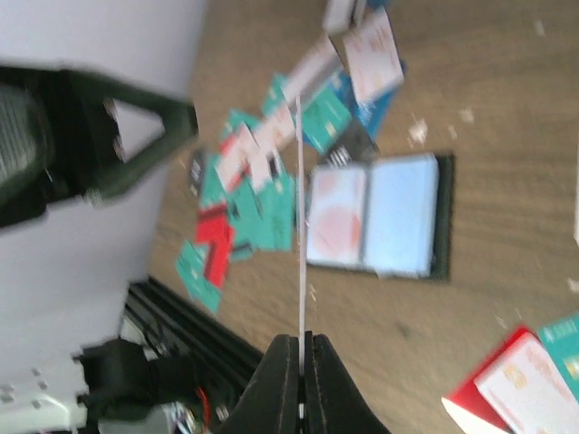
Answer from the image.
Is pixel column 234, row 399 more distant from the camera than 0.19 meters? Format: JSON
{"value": true}
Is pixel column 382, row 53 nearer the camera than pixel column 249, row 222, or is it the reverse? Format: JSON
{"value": "pixel column 382, row 53"}
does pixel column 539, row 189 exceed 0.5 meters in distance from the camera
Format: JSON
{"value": false}
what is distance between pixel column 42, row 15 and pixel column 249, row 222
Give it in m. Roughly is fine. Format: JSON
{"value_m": 0.48}
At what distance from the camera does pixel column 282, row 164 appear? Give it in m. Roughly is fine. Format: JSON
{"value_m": 0.47}
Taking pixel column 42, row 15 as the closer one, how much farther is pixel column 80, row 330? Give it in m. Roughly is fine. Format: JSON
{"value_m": 0.12}
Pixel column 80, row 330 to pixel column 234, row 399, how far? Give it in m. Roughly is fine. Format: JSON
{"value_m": 0.42}
